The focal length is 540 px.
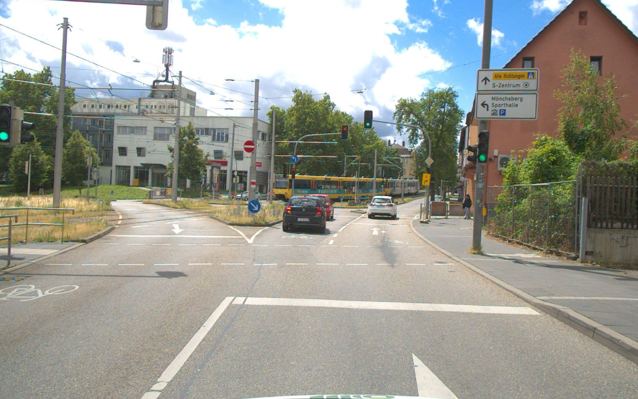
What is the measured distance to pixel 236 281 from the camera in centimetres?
929

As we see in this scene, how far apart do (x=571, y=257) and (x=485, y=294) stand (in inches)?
241

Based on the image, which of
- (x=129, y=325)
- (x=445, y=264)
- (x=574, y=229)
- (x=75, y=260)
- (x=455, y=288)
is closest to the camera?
(x=129, y=325)

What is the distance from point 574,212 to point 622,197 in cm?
118

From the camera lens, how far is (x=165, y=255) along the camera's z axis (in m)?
12.7

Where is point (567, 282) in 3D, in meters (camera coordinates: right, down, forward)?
(4.49, 1.51, 9.93)

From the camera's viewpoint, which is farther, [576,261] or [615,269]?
[576,261]

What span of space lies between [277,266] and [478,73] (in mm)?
7805

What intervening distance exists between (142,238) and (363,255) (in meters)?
7.08

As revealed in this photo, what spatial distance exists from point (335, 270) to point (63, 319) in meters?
5.66

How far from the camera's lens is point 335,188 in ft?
260

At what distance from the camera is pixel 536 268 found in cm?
1171

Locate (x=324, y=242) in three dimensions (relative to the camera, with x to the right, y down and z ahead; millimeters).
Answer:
(14, 1415, 17100)

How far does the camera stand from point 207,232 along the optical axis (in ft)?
64.6

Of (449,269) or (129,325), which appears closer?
(129,325)

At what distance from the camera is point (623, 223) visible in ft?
43.5

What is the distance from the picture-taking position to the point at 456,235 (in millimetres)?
21051

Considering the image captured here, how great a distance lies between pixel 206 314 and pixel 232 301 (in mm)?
932

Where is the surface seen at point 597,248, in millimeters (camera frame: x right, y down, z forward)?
(6691, 1206, 13123)

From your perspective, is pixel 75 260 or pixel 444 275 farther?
pixel 75 260

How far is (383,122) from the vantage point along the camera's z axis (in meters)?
32.9

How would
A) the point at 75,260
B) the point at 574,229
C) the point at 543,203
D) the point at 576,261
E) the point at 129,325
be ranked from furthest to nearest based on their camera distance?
the point at 543,203, the point at 574,229, the point at 576,261, the point at 75,260, the point at 129,325

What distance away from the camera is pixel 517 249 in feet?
52.2
